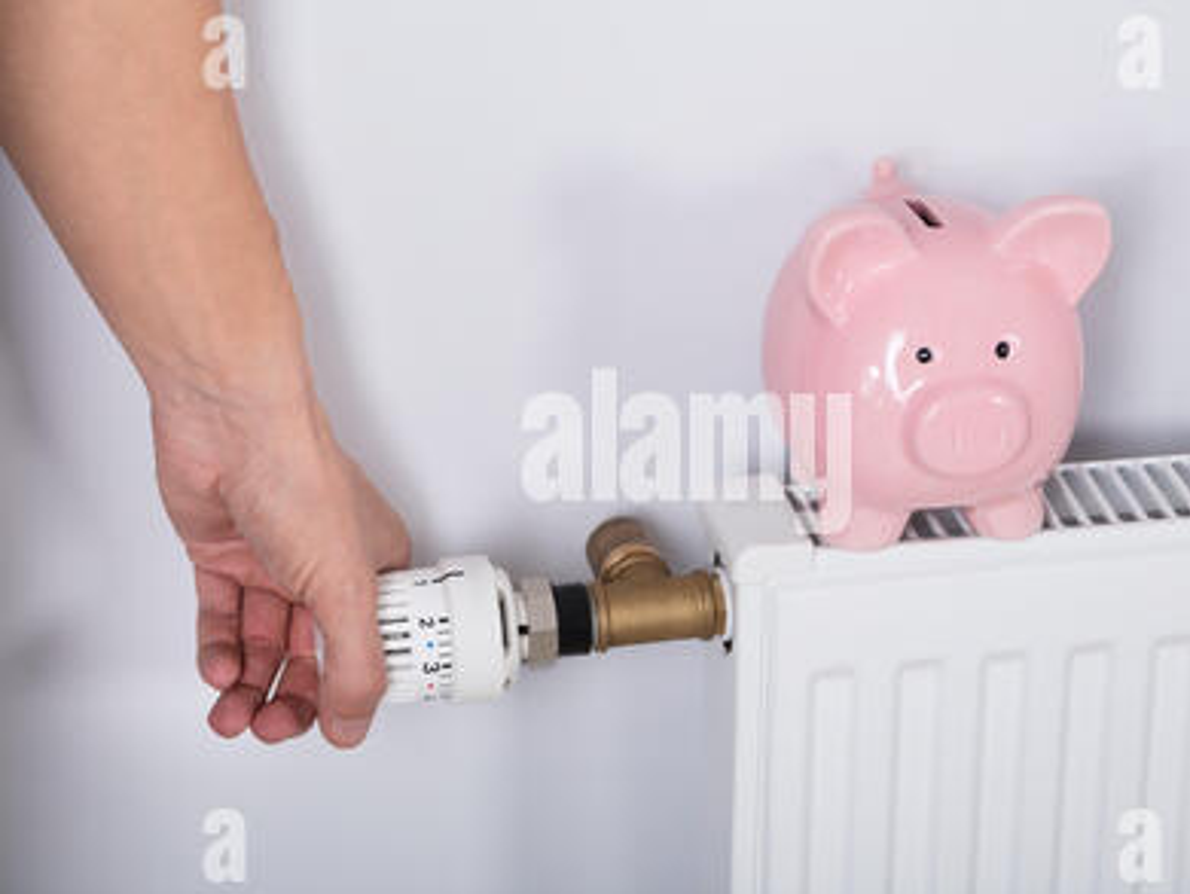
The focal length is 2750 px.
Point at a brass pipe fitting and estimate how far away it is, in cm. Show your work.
Position in the image: (648, 590)
Opposite edges: (587, 553), (718, 636)
Apparent span = sqrt((718 - 587)^2 + (636 - 553)^2) = 155 px
True span: about 5.6 cm
Depth = focal length * true span / apparent span = 2750 * 5.6 / 155 = 99.4 cm
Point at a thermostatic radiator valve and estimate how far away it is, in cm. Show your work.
Position in the image: (535, 614)
Opposite edges: (382, 642), (721, 581)
Apparent span = sqrt((721 - 382)^2 + (642 - 581)^2) = 344 px
True span: about 12.3 cm
Depth = focal length * true span / apparent span = 2750 * 12.3 / 344 = 98.3 cm
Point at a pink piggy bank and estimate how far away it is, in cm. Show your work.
Position in the image: (932, 358)
Opposite edges: (840, 544), (1029, 202)
Apparent span = sqrt((1029 - 840)^2 + (544 - 202)^2) = 391 px
True span: about 13.3 cm
Depth = focal length * true span / apparent span = 2750 * 13.3 / 391 = 93.5 cm
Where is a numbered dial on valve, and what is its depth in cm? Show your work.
Position in the image: (450, 633)
Opposite edges: (416, 700), (483, 556)
Apparent span = sqrt((483 - 416)^2 + (700 - 556)^2) = 159 px
True span: about 5.6 cm
Depth = focal length * true span / apparent span = 2750 * 5.6 / 159 = 96.9 cm
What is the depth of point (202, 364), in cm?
92.5
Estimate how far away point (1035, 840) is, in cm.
105.6
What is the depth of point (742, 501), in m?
1.007
